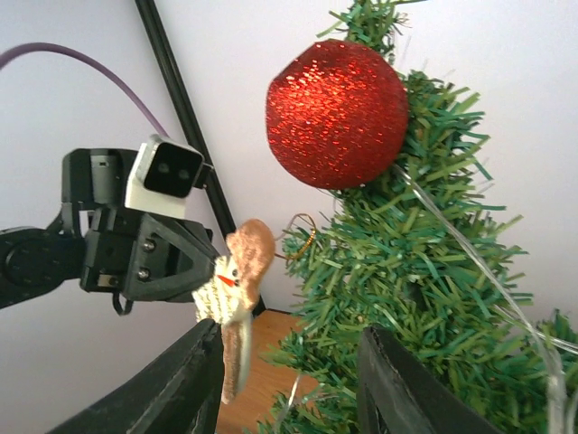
Q1. point <31, 382> further than 100 centimeters from cam
A1. No.

Q2. In this photo, does point <452, 157> lie less than 8 centimeters from the point the shot was taken from?
A2. No.

Q3. What is the depth separation between point <324, 76> and point <157, 242>, the farther of the two? [centimetres] Reply in plain English.
A3. 16.2 centimeters.

Q4. Please report the distance between the lens and point <547, 365>. [centimetres] Reply in plain English.
A4. About 11.4 centimeters from the camera.

Q5. how much further is point <21, 337> than point <544, 118> from the cam
[centimetres] Reply in plain English.
A5. About 17.1 centimeters.

Q6. Next, the distance between point <544, 118> and point <324, 76>. [centimetres] Reply in plain English.
A6. Around 43.7 centimeters, point to point.

Q7. In three-dimensional space, how far apart are point <31, 382> and point <21, 337>? [centimetres] Reply in plain English.
A7. It's about 7.9 centimeters.

